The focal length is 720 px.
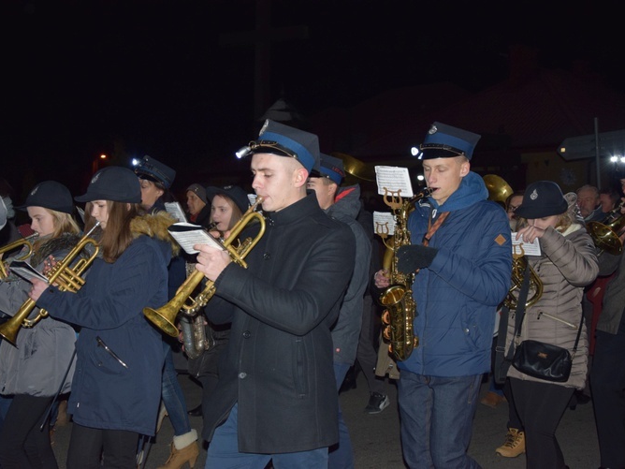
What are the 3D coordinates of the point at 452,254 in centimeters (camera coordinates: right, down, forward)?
(76, 11, 396)

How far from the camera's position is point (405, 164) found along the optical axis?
27.7m

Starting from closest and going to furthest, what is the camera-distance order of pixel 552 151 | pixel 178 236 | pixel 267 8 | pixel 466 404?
pixel 178 236
pixel 466 404
pixel 267 8
pixel 552 151

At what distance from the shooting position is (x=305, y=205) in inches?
133

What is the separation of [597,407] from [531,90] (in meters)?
24.7

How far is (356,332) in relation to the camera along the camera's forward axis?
4.98m

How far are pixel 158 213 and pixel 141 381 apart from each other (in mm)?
1085

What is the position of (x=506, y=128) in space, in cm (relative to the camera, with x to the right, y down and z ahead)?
(694, -378, 2597)

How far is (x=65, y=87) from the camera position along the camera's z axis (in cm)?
2064

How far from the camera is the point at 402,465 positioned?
5.86 metres

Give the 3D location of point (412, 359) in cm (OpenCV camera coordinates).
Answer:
(57, 71, 415)

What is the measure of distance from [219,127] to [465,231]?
2794 cm

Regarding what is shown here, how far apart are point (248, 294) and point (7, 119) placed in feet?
59.5

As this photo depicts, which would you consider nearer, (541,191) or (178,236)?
(178,236)

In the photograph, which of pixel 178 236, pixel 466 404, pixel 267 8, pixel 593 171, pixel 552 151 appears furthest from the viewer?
pixel 552 151

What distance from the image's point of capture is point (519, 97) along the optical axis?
28189mm

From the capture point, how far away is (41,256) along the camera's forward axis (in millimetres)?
4726

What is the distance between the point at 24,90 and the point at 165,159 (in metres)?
10.5

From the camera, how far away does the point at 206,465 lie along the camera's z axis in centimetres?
342

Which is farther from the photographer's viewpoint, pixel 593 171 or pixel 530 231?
pixel 593 171

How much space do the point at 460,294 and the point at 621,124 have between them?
79.3ft

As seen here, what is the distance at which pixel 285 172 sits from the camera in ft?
10.9
